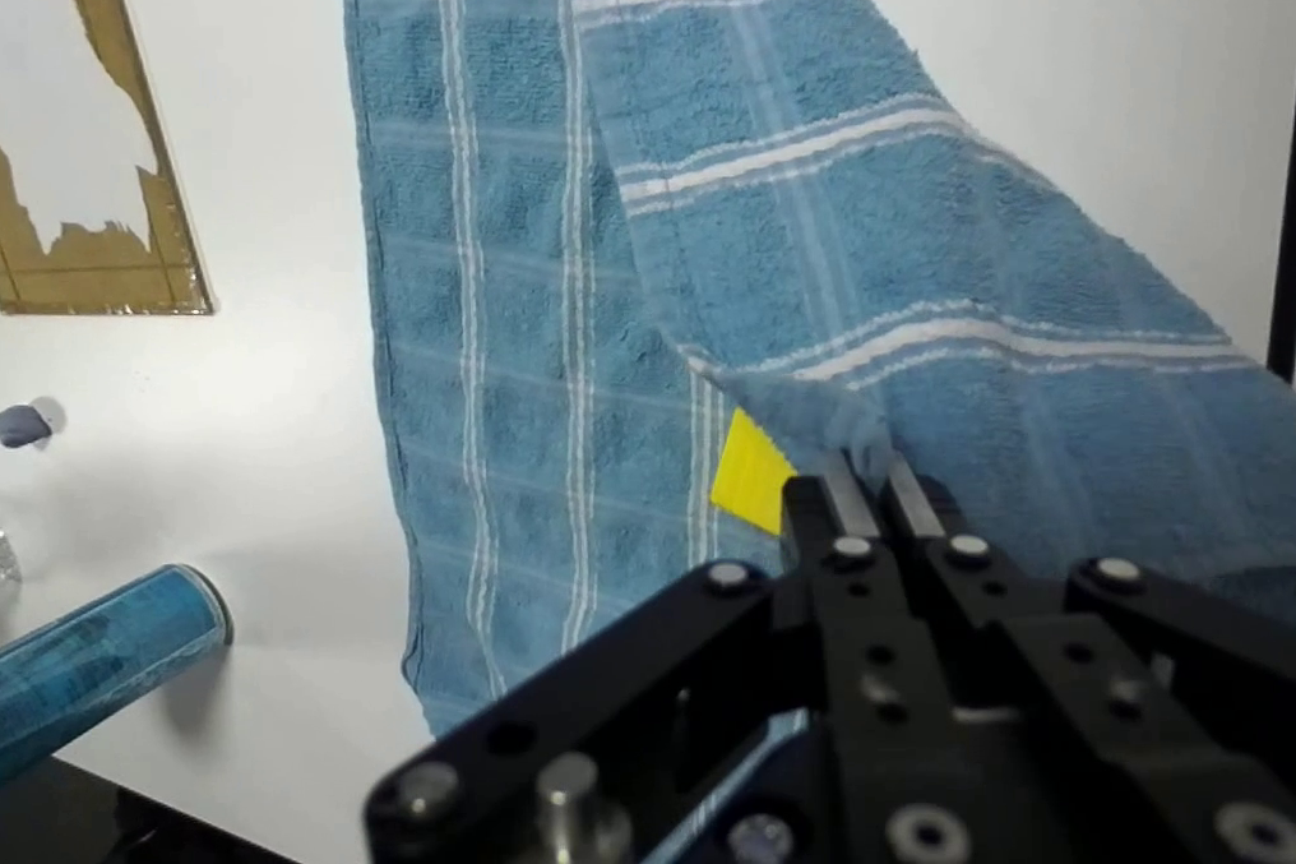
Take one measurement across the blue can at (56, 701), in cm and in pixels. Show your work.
Actual size ≈ 6.5 cm
Opposite edges: (18, 638), (78, 737)
Size in the image = √((78 − 18)² + (737 − 638)²) = 116 px
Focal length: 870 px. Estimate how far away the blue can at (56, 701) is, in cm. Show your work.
Distance = focal length × actual size / size in the image = 870 × 6.5 / 116 = 48.8 cm
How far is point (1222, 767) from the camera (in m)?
0.075
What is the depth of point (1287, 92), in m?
0.230
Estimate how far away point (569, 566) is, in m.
0.404
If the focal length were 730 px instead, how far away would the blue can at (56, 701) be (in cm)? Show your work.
Distance = focal length × actual size / size in the image = 730 × 6.5 / 116 = 40.9 cm
